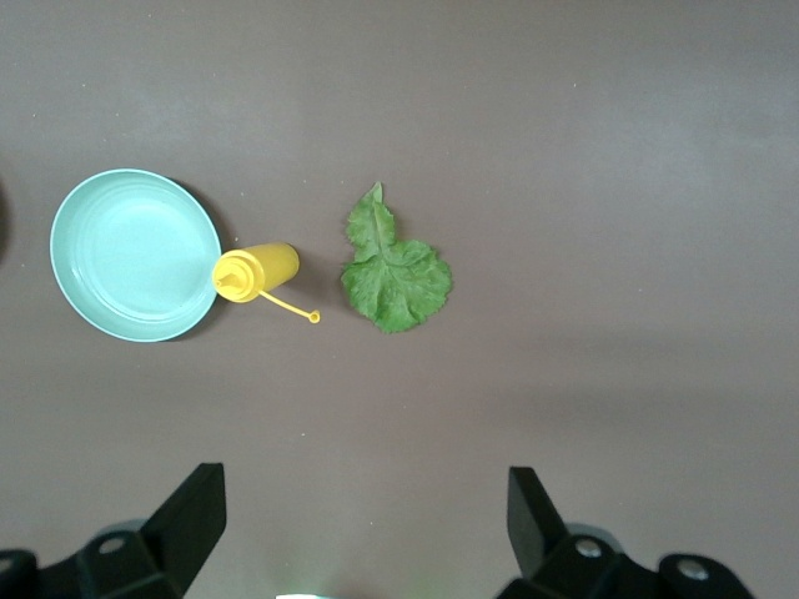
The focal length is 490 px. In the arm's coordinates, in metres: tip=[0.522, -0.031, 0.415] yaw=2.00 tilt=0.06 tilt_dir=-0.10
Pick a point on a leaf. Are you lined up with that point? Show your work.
Leaf: pixel (397, 283)
Spot straight below the gripper: (400, 294)
Gap right in the picture ≈ -0.003 m
Gap up in the picture ≈ 0.013 m
Picture right, in the arm's axes = (cos(yaw), sin(yaw)) = (cos(2.00), sin(2.00)) = (-0.416, 0.909)
Picture up, in the arm's axes = (-sin(yaw), cos(yaw)) = (-0.909, -0.416)
Move = gap right × picture right + gap up × picture up = -0.003 × (-0.416, 0.909) + 0.013 × (-0.909, -0.416) = (-0.011, -0.008) m
Target = tip + move = (0.522, -0.031) + (-0.011, -0.008) = (0.511, -0.039) m
Length of the move = √((-0.011)² + (-0.008)²) = 0.014 m
Lined up (within 0.02 m)? 0.014 < 0.02, so yes
